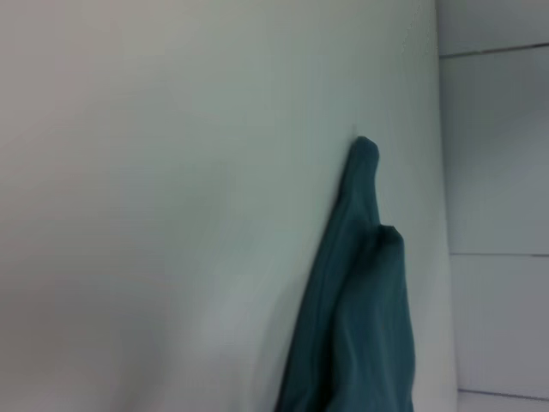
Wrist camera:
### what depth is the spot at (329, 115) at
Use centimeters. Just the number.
29.9

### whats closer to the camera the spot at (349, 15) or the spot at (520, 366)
spot at (349, 15)

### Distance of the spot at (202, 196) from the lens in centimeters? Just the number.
16.4

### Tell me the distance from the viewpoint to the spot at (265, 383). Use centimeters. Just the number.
20.6

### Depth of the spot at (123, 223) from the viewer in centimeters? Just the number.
12.9

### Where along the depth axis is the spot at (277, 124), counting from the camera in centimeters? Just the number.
22.4

